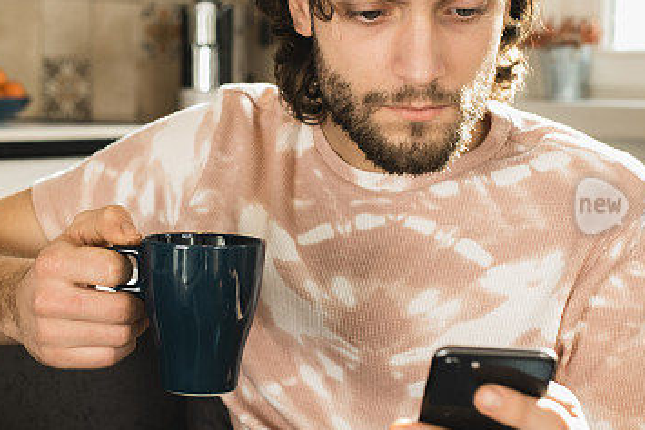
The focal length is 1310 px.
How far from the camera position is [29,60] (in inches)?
142

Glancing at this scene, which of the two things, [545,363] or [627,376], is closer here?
[545,363]

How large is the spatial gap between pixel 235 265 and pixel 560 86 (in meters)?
2.31

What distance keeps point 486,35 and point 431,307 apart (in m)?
0.28

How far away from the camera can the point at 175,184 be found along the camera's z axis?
141 centimetres

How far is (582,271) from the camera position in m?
1.29

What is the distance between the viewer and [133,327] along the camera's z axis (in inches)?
42.3

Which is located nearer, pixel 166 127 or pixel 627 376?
pixel 627 376

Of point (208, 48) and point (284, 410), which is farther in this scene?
point (208, 48)

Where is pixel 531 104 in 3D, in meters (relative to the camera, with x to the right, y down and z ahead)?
(0.49, -0.26, 3.11)

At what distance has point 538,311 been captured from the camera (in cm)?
129

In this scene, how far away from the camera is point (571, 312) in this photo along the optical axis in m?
1.29

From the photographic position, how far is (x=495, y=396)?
80 cm

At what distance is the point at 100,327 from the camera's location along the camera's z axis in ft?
3.46

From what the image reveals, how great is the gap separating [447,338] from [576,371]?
127 mm

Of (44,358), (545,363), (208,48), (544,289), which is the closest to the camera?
(545,363)

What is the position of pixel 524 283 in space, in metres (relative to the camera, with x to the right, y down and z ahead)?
(0.20, 0.07, 1.30)

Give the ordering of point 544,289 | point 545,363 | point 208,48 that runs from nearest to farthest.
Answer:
point 545,363, point 544,289, point 208,48

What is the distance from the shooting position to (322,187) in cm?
138

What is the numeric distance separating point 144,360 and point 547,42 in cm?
192

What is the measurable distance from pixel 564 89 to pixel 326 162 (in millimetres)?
1856

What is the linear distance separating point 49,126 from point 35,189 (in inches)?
70.4

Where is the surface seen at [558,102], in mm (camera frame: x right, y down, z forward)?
(553, -265, 3100)
